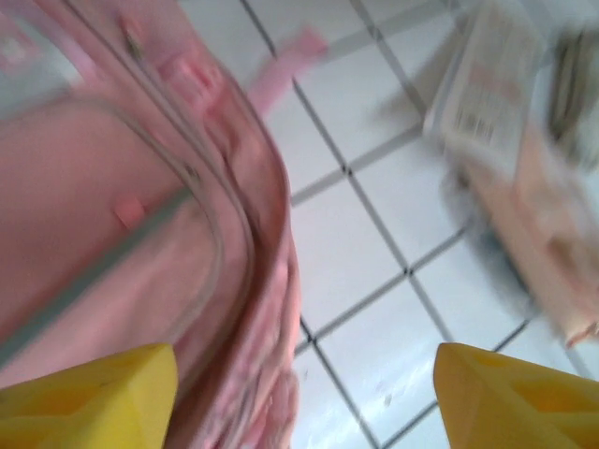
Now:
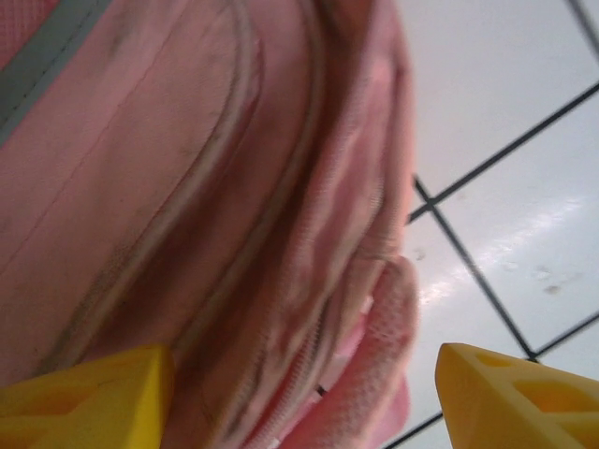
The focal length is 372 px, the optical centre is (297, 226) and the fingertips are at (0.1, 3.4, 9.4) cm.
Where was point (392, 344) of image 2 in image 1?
[284, 425]
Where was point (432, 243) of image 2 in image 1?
[314, 368]
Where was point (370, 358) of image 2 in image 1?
[271, 435]
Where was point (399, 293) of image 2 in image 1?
[286, 389]
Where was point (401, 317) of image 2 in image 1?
[289, 408]
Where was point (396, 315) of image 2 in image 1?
[286, 406]
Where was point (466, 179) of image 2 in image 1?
[334, 325]
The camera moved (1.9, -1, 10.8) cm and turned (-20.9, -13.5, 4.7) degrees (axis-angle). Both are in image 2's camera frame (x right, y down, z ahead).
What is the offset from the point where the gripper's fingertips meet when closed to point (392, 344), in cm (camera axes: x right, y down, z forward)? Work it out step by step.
In image 1: (284, 425)
Lens distortion: small
Corrected for the turn = (284, 425) rotated by (20.9, 13.5, -4.7) degrees = (380, 272)
Disparity in y = 272 - 344 = -72 px
Pixels from centre = 272 - 226 = 46 px
Depth = (focal length × move down - pixels from centre × move ahead) / disparity = (372 × (-1) - 46 × 10.8) / (-72) = (-372 - 496.8) / (-72) = -868.8 / (-72) = 12.1 cm
Right of the camera = (x - centre x) × depth / focal length = (392 - 297) × 12.1 / 372 = 3.1 cm
Down from the camera = (y - centre y) × depth / focal length = (344 - 226) × 12.1 / 372 = 3.8 cm
From the fingertips = (right, down, depth) - fingertips = (3.1, 3.8, 12.1) - (0.1, 3.4, 9.4) = (3.0, 0.4, 2.7) cm
If I closed now, would that point be between the fingertips? no
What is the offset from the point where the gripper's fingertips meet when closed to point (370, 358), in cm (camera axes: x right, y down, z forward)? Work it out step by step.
In image 1: (271, 435)
Lens distortion: small
Corrected for the turn = (271, 435) rotated by (20.9, 13.5, -4.7) degrees = (368, 280)
Disparity in y = 280 - 358 = -78 px
Pixels from centre = 280 - 226 = 54 px
Depth = (focal length × move down - pixels from centre × move ahead) / disparity = (372 × (-1) - 54 × 10.8) / (-78) = (-372 - 583.2) / (-78) = -955.2 / (-78) = 12.2 cm
Right of the camera = (x - centre x) × depth / focal length = (370 - 297) × 12.2 / 372 = 2.4 cm
Down from the camera = (y - centre y) × depth / focal length = (358 - 226) × 12.2 / 372 = 4.3 cm
From the fingertips = (right, down, depth) - fingertips = (2.4, 4.3, 12.2) - (0.1, 3.4, 9.4) = (2.3, 0.9, 2.8) cm
If I closed now, would that point be between the fingertips? no
